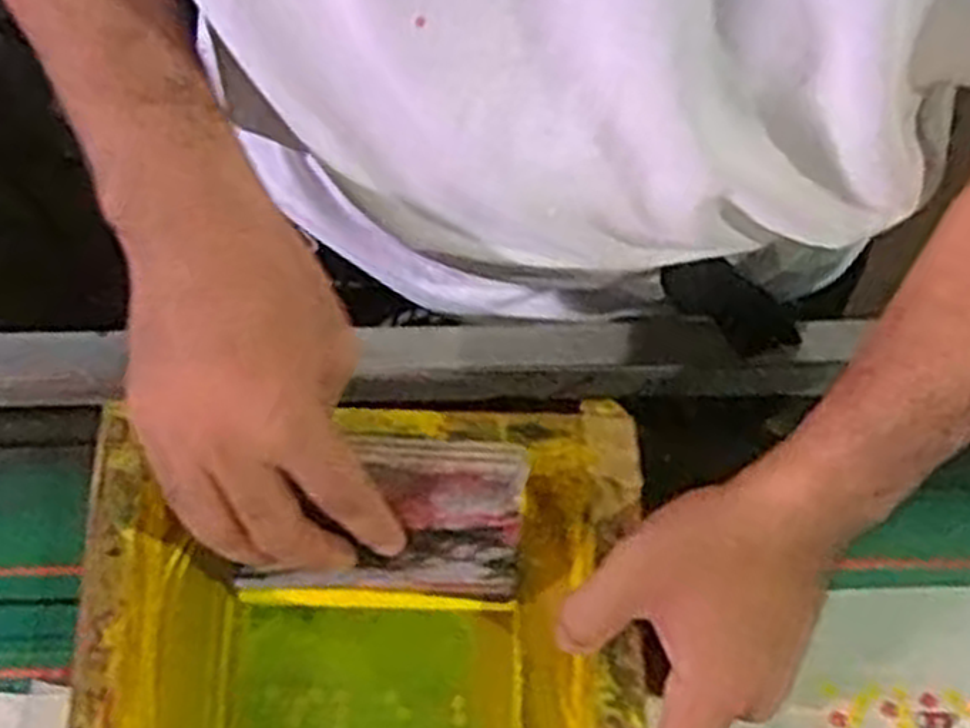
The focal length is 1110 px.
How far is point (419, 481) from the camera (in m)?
0.461
